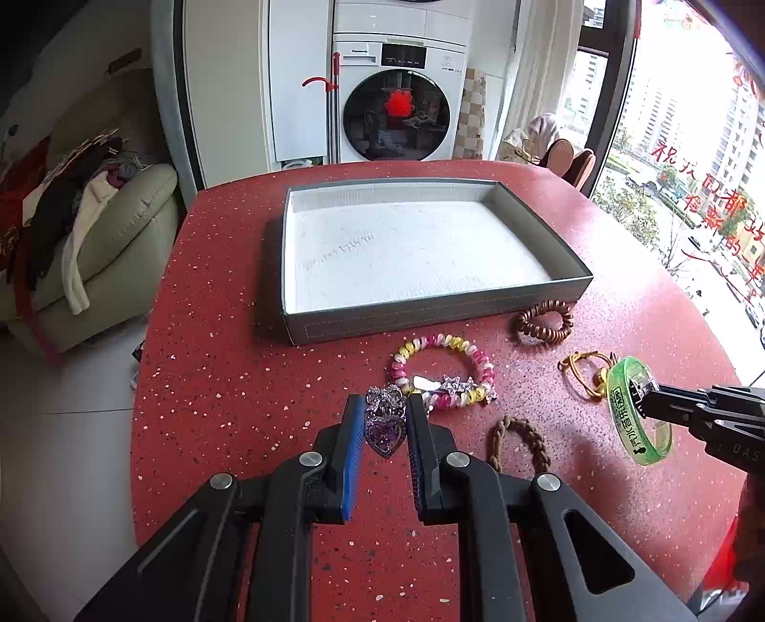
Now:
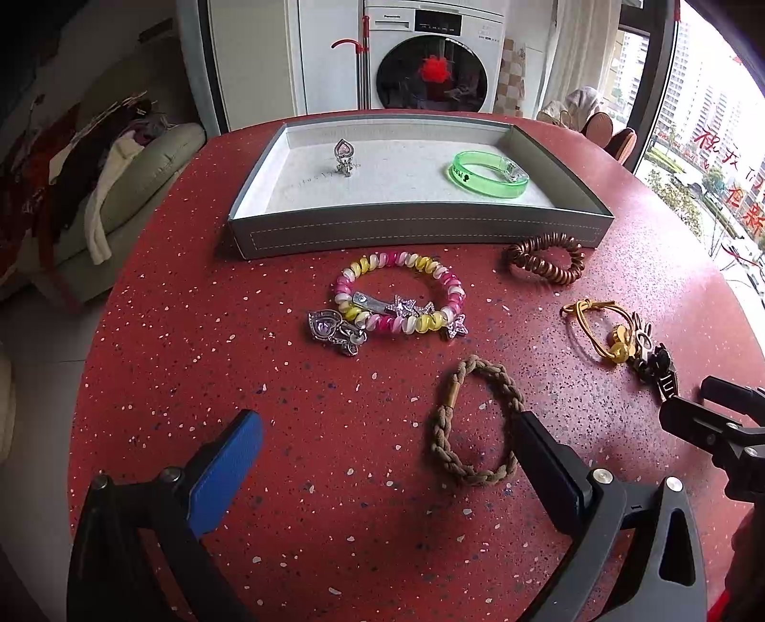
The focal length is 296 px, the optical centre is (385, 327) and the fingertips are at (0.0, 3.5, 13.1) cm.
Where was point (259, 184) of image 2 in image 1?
[288, 264]
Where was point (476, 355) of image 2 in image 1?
[508, 413]
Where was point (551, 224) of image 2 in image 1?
[546, 293]
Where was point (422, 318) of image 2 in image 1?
[470, 393]
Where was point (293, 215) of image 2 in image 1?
[347, 310]
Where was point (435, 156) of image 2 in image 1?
[435, 222]
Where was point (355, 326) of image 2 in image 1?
[417, 404]
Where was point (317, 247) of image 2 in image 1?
[363, 333]
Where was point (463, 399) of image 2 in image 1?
[504, 447]
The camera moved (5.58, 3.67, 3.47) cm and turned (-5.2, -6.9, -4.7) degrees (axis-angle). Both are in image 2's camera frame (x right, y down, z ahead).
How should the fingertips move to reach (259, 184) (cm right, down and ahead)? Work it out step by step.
In image 1: (288, 264)
Lens distortion: too large to triangulate
Depth ≈ 21.0 cm
Right of the camera ≈ -10.5 cm
Down from the camera ≈ -11.9 cm
From the fingertips = (right, down, depth) - fingertips = (-10.5, -11.9, 21.0) - (0.0, 3.5, 13.1) = (-10.5, -15.4, 7.9) cm
Between the fingers? no
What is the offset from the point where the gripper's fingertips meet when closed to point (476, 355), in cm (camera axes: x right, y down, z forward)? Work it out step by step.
In image 1: (508, 413)
Lens distortion: too large to triangulate
Depth ≈ 14.2 cm
Right of the camera ≈ 4.6 cm
Down from the camera ≈ 1.4 cm
From the fingertips = (right, down, depth) - fingertips = (4.6, 1.4, 14.2) - (0.0, 3.5, 13.1) = (4.6, -2.1, 1.1) cm
Between the fingers? no
